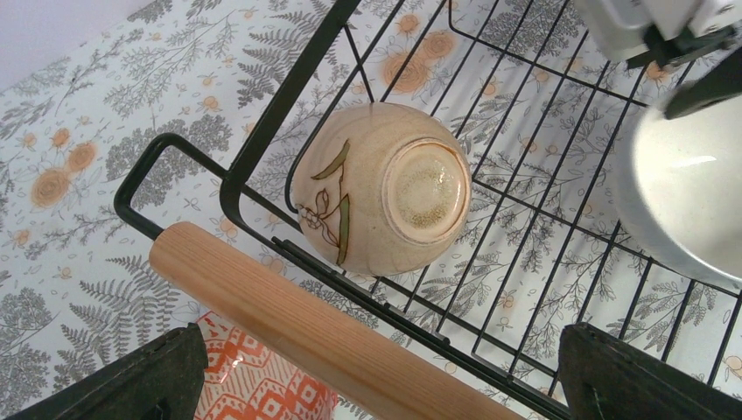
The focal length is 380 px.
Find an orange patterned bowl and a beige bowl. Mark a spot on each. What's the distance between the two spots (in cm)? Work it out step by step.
Orange patterned bowl: at (255, 385), depth ~ 27.7 cm
Beige bowl: at (382, 192), depth ~ 20.0 cm
Offset in the image plane ~ 16.5 cm
Depth offset = 27.7 - 20.0 = 7.7 cm
Total distance = sqrt(offset in the image plane**2 + depth offset**2) = sqrt(16.5**2 + 7.7**2) = 18.2 cm
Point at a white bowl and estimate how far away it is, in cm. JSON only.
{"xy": [675, 174], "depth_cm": 24.5}
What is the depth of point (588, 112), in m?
0.316
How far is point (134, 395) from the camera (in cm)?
6.9
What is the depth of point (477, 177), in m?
0.312
